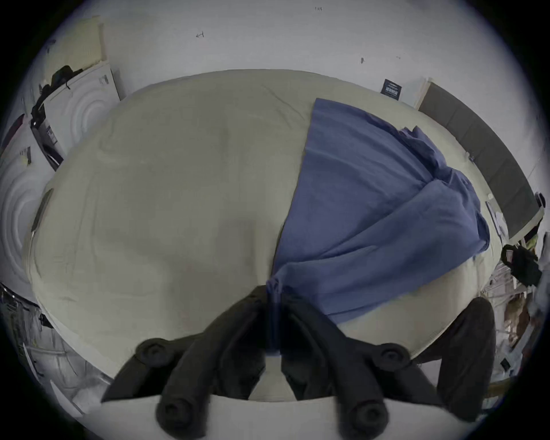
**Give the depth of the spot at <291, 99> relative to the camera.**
311 millimeters

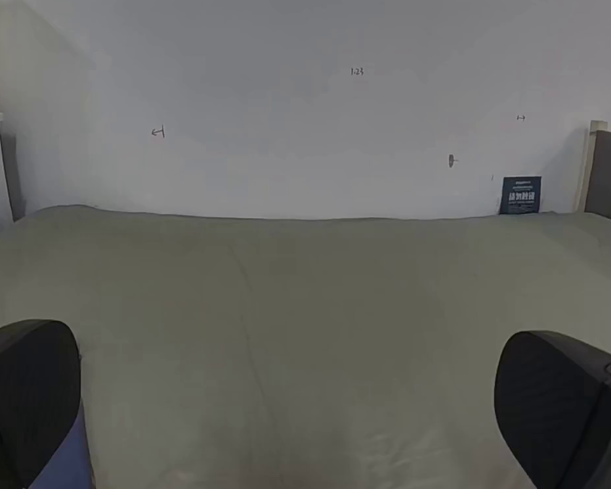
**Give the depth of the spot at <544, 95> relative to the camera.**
1104 millimeters

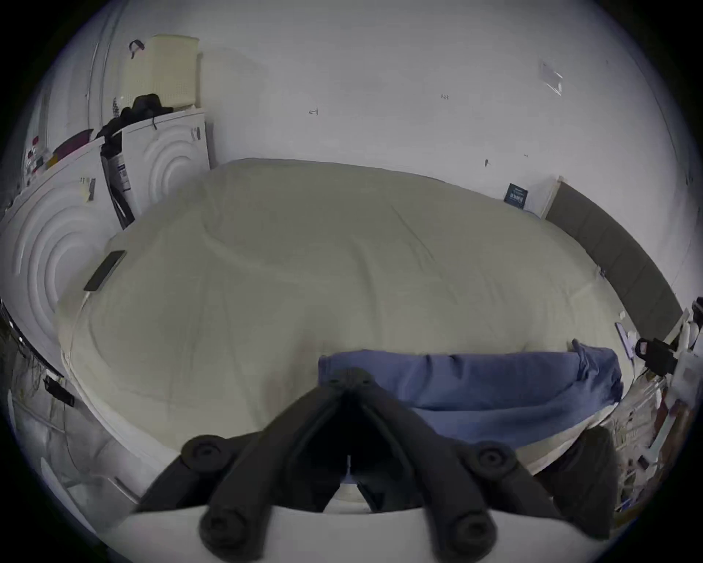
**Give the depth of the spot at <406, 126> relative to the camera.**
848 millimeters

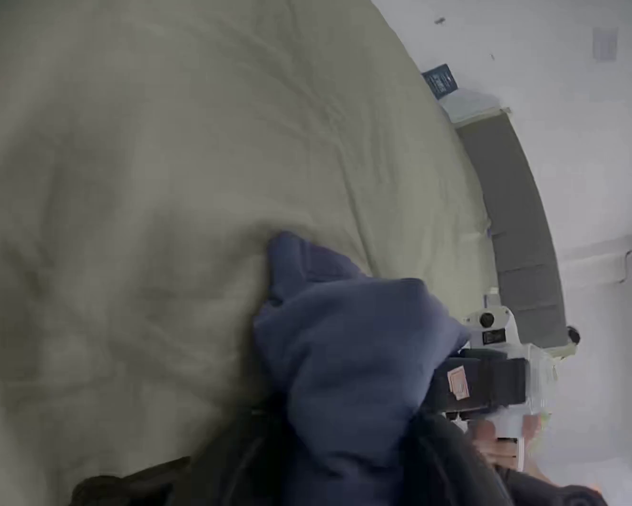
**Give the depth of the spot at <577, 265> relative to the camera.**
2592 millimeters

